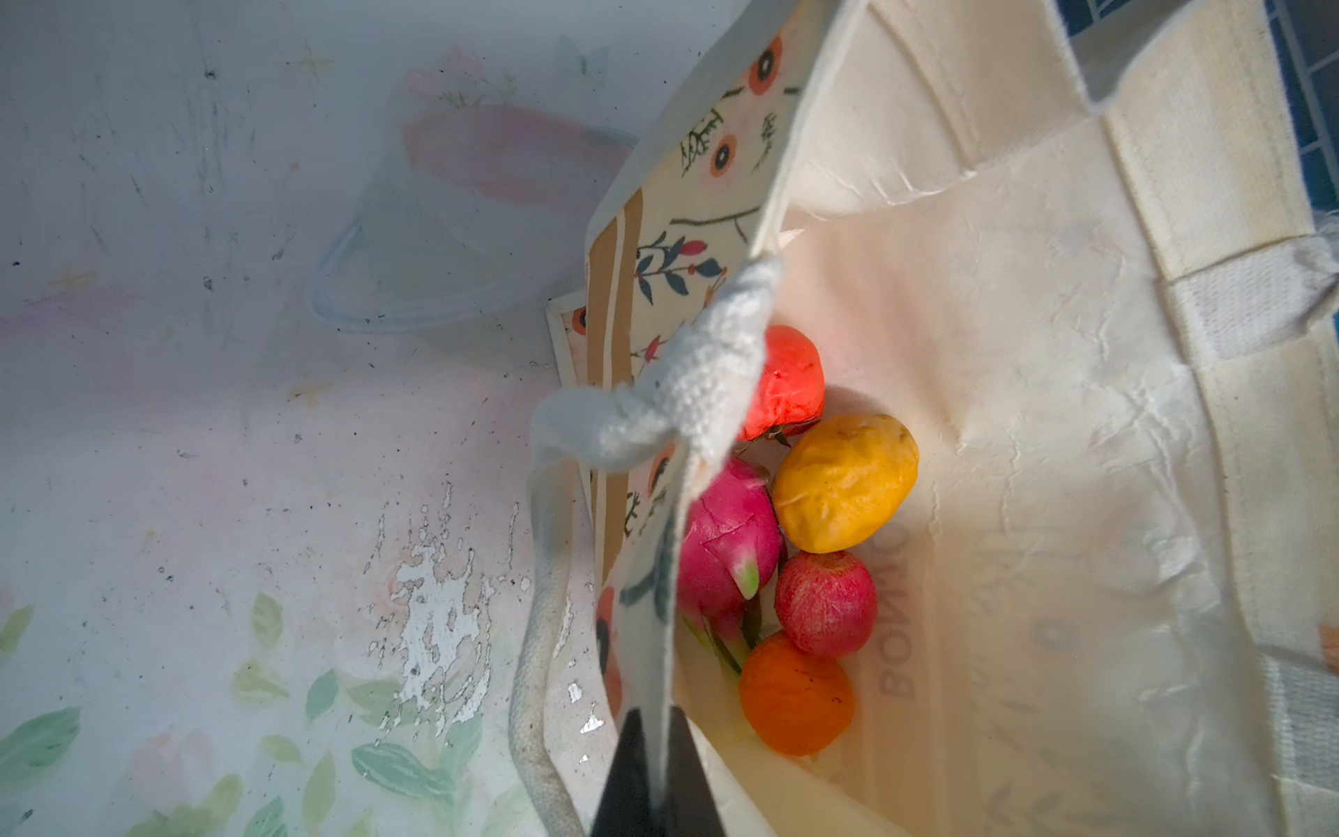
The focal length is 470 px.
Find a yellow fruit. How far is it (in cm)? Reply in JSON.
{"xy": [844, 483], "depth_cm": 24.0}
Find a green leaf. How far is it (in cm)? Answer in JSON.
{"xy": [323, 690], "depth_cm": 28.4}
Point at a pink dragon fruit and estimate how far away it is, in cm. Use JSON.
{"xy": [732, 538], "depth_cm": 24.1}
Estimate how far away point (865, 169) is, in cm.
15.7
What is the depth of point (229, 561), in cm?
27.7
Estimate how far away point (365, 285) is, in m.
0.315
